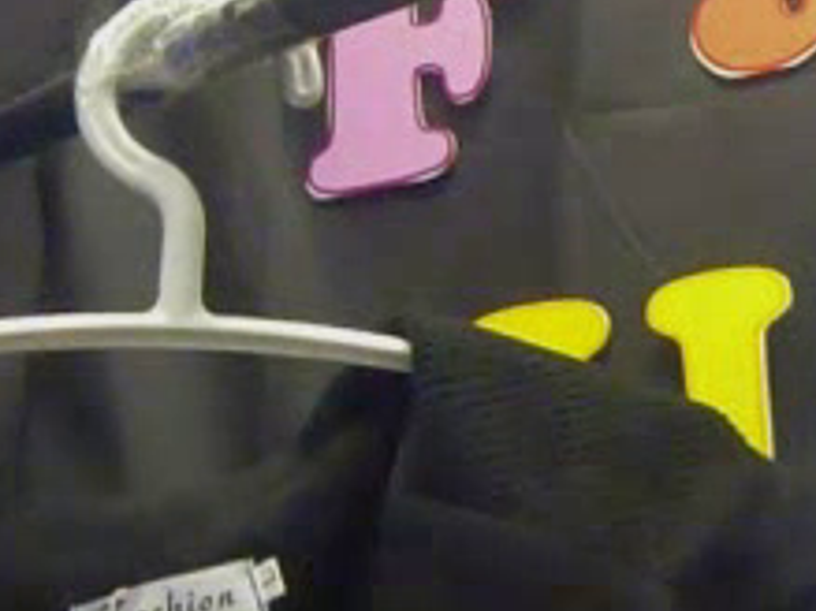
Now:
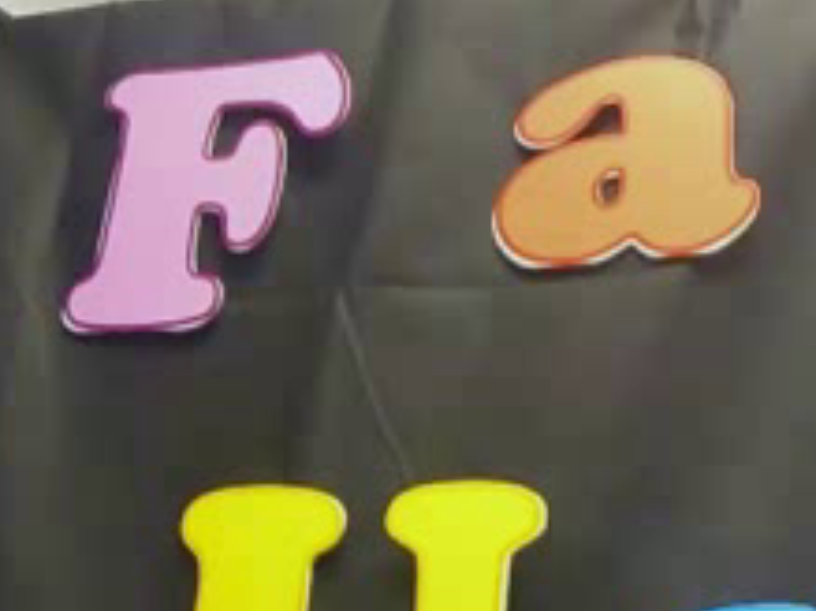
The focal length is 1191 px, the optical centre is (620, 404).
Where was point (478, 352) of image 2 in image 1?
[701, 157]
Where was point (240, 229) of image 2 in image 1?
[460, 82]
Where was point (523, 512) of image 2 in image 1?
[769, 291]
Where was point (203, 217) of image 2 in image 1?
[423, 78]
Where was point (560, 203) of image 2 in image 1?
[750, 17]
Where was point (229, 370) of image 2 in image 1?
[476, 207]
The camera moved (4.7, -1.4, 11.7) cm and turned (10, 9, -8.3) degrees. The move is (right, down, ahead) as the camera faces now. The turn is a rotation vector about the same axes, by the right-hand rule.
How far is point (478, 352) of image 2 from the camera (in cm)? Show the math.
Same point in image 1: (701, 157)
Lens distortion: too large to triangulate
Depth ≈ 95.3 cm
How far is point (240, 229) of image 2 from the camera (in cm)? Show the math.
Same point in image 1: (460, 82)
Lens distortion: too large to triangulate
Depth ≈ 103.8 cm
